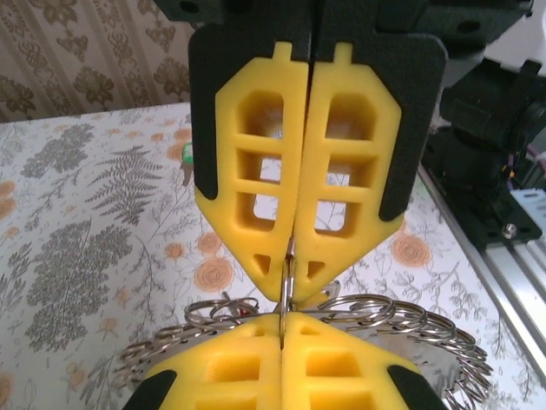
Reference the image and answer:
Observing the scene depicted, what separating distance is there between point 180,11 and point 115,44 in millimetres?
548

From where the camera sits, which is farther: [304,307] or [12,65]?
[12,65]

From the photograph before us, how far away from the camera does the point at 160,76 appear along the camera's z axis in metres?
0.59

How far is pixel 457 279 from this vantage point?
1.051ft

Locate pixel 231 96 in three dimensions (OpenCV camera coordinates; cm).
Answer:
(-0.9, -2.4, 7.4)

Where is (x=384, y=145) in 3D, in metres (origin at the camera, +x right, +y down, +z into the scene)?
(0.024, -0.013, 0.073)

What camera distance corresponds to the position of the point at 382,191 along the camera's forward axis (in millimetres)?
77

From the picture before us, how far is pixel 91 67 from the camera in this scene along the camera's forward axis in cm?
57.2

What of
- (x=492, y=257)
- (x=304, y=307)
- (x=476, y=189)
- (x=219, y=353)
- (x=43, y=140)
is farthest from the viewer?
(x=43, y=140)

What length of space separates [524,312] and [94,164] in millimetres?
532

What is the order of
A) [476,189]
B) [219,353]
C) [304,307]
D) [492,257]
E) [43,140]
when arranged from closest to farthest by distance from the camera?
[219,353] → [304,307] → [492,257] → [476,189] → [43,140]

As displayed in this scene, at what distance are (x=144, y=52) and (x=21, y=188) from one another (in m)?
0.29

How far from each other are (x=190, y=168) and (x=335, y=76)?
1.334 ft

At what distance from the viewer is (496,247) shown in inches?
13.47

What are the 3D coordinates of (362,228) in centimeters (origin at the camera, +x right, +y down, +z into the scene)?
(2.1, 0.6, 8.1)

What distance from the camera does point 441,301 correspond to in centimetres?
30.6

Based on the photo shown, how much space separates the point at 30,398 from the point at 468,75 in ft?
1.54

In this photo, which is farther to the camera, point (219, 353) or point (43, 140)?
point (43, 140)

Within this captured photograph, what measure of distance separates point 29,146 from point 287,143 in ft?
1.93

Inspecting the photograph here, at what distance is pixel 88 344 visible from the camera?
30.0 cm

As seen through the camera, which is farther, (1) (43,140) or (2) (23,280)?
(1) (43,140)

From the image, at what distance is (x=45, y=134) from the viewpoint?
54.0 centimetres

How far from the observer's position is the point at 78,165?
1.567ft
